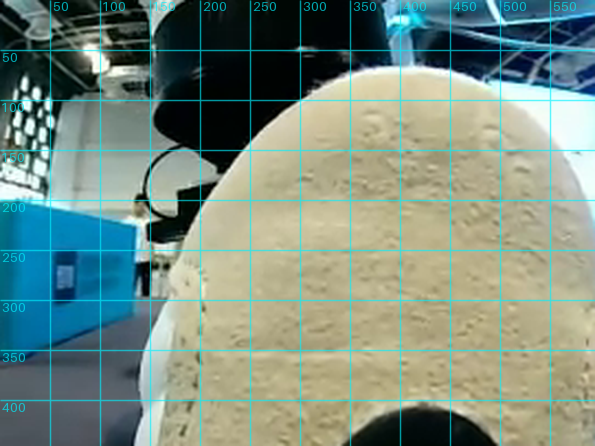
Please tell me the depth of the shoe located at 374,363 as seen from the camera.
About 51 mm.
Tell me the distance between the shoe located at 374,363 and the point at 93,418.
About 243 mm.
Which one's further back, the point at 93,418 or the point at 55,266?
The point at 55,266.
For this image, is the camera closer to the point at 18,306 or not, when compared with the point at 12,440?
Nope.
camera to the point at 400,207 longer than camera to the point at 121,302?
Nope.
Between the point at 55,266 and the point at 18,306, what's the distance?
About 80 mm.
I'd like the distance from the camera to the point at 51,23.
About 5067 mm.
